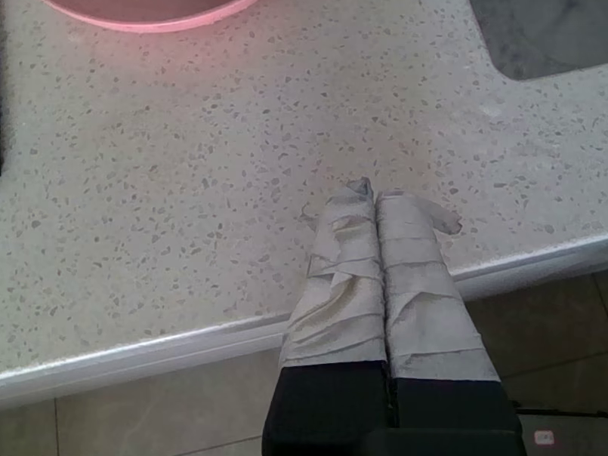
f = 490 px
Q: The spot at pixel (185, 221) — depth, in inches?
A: About 10.8 inches.
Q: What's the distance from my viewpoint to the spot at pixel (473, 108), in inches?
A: About 10.8 inches.
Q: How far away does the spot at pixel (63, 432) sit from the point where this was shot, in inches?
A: About 45.4 inches.
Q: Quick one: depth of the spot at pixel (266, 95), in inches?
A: About 11.3 inches.
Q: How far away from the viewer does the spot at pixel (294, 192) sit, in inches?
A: About 10.7 inches.
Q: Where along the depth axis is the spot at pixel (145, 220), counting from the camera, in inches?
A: About 10.8 inches.
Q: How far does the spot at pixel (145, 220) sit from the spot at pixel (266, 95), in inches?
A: About 3.9 inches.
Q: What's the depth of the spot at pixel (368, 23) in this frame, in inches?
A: About 11.5 inches.
